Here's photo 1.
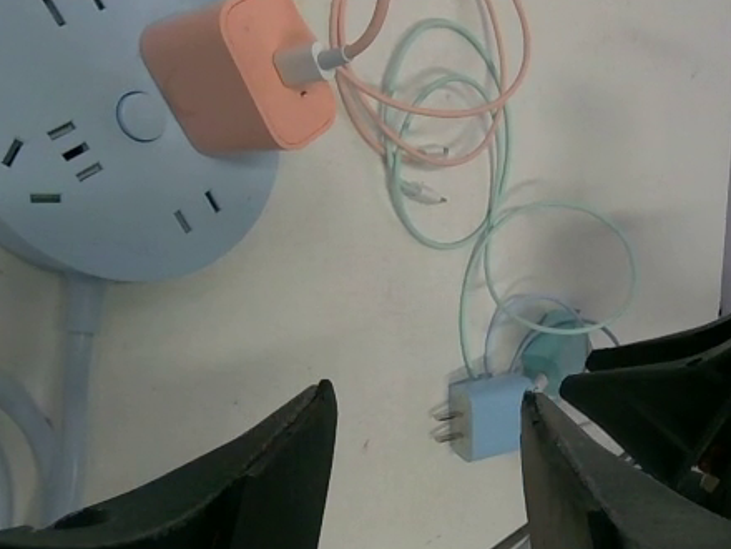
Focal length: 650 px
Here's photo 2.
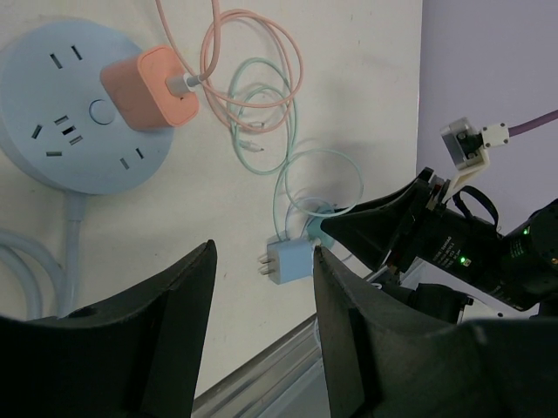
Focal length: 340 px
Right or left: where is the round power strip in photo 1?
left

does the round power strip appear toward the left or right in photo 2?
left

